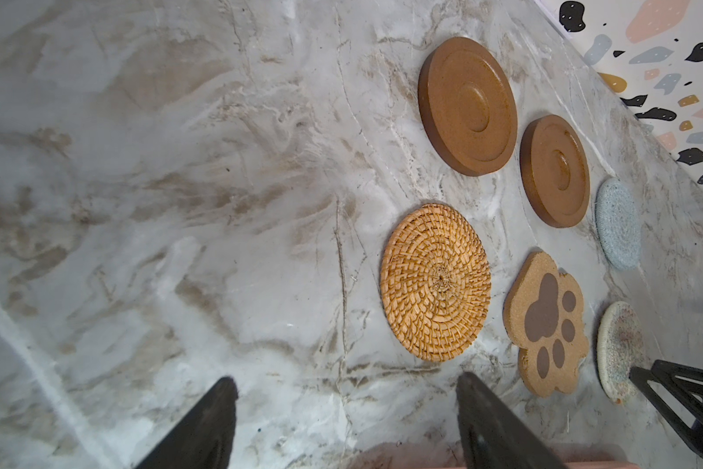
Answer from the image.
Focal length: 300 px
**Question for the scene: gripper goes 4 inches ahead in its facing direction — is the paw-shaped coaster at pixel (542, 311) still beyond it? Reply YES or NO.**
YES

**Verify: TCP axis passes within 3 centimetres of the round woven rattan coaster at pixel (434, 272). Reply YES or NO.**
NO

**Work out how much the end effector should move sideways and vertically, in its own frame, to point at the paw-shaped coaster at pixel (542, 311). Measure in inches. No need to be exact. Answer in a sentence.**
To center the paw-shaped coaster at pixel (542, 311) on the tool axis, the gripper moves 7 inches right and 4 inches down.

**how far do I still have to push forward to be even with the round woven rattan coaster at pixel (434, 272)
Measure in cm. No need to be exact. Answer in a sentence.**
In the pointing direction, the distance still to close between the jaws and the round woven rattan coaster at pixel (434, 272) is 12 centimetres.

